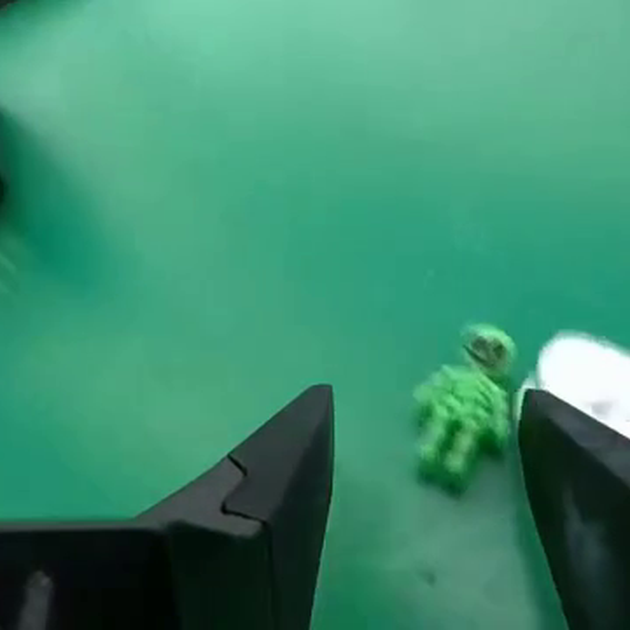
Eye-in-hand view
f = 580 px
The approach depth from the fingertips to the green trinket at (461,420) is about 2 cm.
